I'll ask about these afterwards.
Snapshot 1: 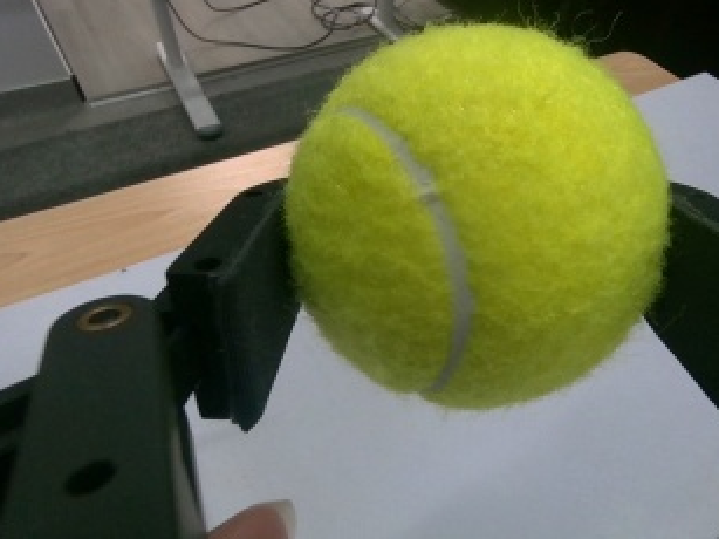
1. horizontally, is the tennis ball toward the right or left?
Right
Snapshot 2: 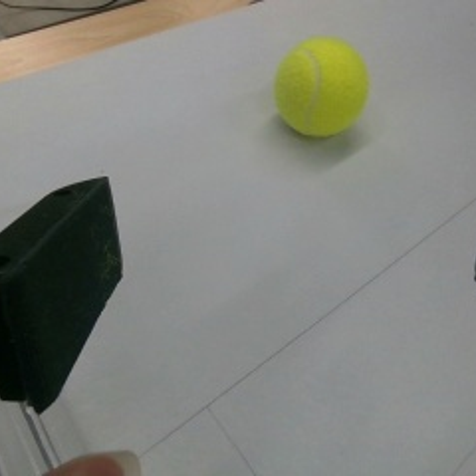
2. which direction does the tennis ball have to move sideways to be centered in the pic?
Left
